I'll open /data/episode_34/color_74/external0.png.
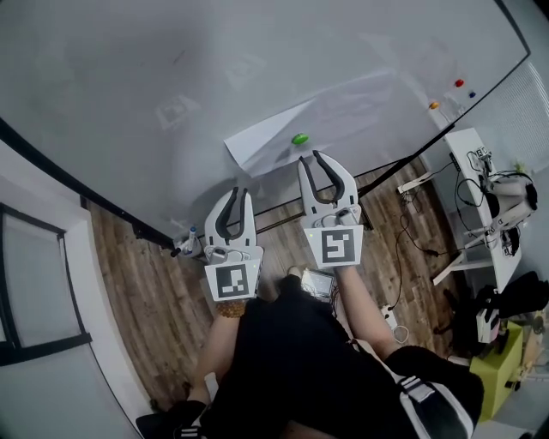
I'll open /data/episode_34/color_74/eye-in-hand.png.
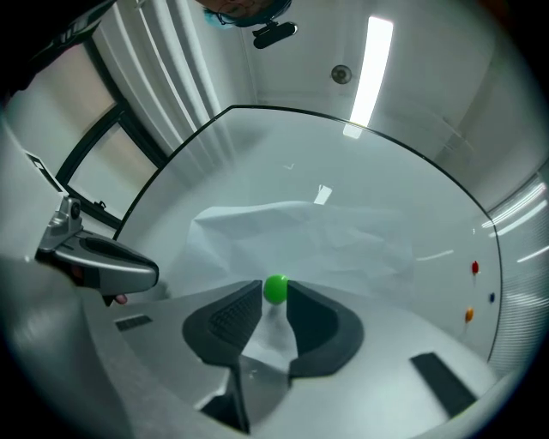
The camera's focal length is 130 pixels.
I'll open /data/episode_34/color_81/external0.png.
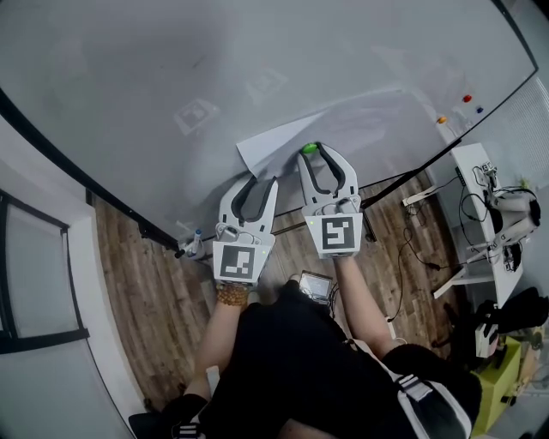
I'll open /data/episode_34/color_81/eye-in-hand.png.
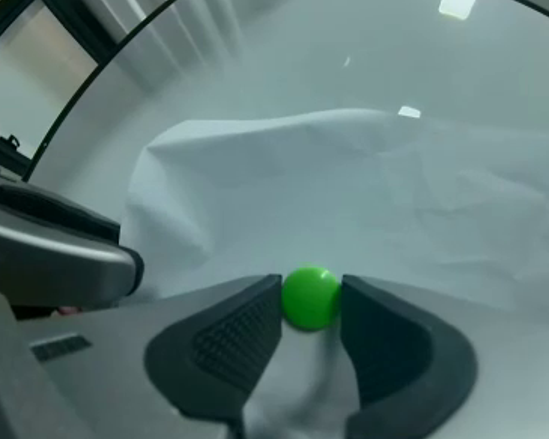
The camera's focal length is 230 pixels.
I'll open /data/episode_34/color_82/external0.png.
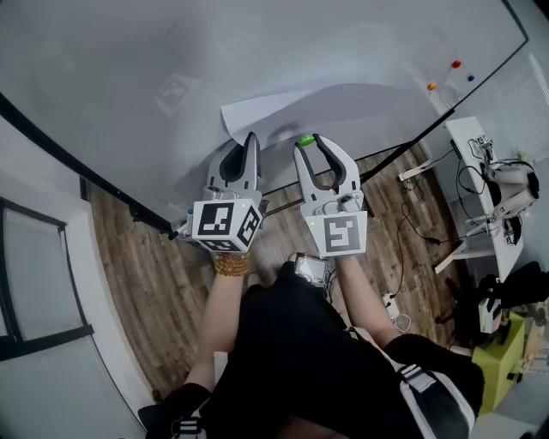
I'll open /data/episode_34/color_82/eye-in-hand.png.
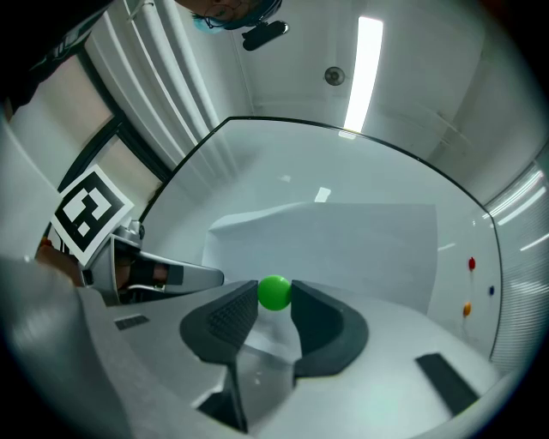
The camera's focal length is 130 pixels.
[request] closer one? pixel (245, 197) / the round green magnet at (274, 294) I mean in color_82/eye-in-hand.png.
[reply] the round green magnet at (274, 294)
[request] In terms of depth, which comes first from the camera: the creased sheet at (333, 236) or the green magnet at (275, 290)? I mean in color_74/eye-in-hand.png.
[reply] the green magnet
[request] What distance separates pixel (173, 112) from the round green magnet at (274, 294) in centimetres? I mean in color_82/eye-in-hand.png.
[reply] 142.6 centimetres
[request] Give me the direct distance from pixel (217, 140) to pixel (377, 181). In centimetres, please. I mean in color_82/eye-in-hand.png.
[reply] 41.0 centimetres
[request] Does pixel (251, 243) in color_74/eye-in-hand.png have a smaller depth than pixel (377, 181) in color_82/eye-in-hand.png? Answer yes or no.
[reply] yes
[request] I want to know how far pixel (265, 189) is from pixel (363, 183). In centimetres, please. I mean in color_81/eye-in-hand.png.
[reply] 5.3 centimetres
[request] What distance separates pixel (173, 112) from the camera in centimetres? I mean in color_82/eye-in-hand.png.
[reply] 74.6 centimetres
